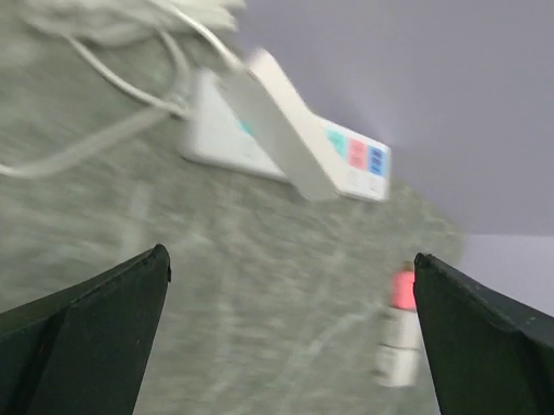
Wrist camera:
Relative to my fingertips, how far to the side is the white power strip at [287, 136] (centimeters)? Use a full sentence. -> To be in line with the white power strip at [287, 136], the fingertips should slide 1.5 cm to the left.
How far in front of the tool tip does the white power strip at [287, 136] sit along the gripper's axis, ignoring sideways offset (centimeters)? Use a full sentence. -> Counting only the direction the gripper points, the white power strip at [287, 136] is ahead of the jaw tips by 21.9 cm.
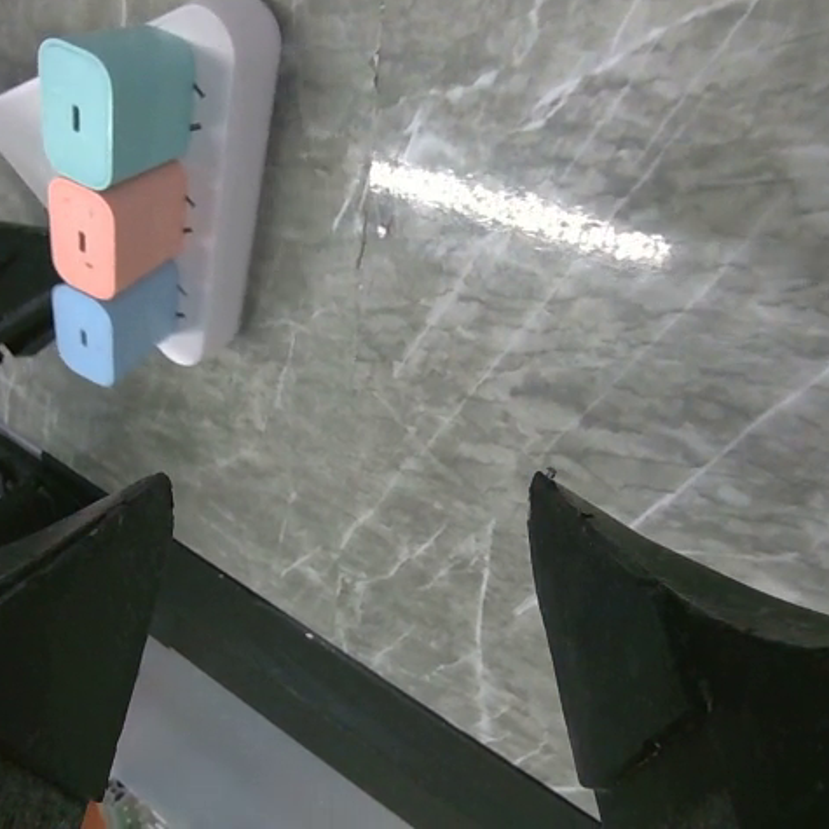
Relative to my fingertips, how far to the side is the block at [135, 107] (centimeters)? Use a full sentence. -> To be in line with the block at [135, 107], the fingertips should slide 6.8 cm to the left.
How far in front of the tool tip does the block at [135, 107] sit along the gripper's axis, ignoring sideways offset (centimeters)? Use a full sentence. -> Counting only the direction the gripper points, the block at [135, 107] is ahead of the jaw tips by 12.2 cm.
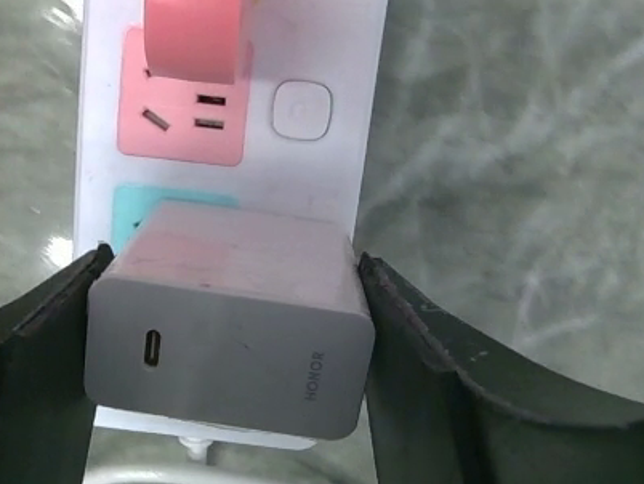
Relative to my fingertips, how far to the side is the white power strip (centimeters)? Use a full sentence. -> To be in line with the white power strip, the fingertips should slide 2.9 cm to the right.
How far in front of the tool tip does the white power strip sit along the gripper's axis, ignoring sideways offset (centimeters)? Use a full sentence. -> Counting only the direction the gripper points, the white power strip is ahead of the jaw tips by 5.0 cm.
